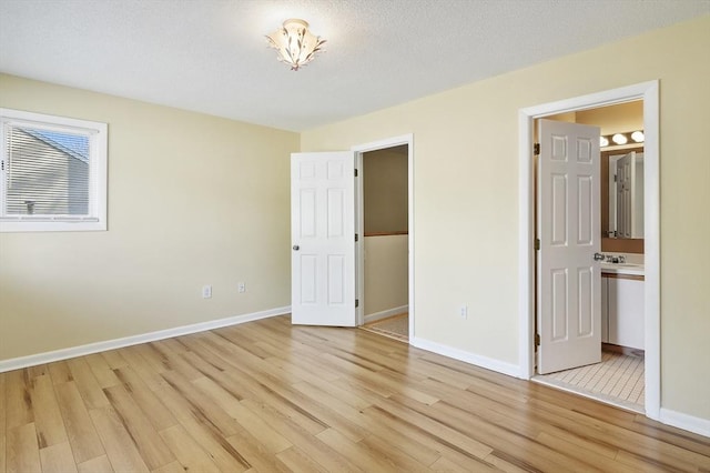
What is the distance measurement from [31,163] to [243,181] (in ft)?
6.40

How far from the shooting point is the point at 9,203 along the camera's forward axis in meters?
3.03

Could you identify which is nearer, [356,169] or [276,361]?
[276,361]

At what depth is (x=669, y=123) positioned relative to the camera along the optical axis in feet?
7.16

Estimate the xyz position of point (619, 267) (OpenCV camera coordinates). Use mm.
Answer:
(2464, 284, 3389)

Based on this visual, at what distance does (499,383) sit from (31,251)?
3.99m

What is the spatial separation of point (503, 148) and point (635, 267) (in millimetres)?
1747

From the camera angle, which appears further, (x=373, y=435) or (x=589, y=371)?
(x=589, y=371)

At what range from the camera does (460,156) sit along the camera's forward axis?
10.6 feet

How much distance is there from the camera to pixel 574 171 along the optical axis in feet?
9.78

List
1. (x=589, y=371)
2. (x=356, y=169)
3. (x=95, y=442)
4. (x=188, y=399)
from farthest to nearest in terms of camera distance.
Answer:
(x=356, y=169)
(x=589, y=371)
(x=188, y=399)
(x=95, y=442)

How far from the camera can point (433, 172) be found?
11.3ft

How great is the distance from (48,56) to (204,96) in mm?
1158

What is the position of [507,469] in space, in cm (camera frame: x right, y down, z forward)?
(75, 114, 178)

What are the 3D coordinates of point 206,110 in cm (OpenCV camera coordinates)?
(-161, -137, 397)

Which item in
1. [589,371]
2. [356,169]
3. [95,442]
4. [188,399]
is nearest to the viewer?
[95,442]

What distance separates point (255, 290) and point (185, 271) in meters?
0.90

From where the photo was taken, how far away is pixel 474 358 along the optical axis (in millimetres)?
3150

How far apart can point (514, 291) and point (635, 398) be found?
1024 millimetres

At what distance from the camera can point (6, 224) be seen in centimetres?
299

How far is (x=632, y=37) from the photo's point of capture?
2.31 meters

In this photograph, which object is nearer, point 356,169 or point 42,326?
point 42,326

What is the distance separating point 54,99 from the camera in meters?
3.19
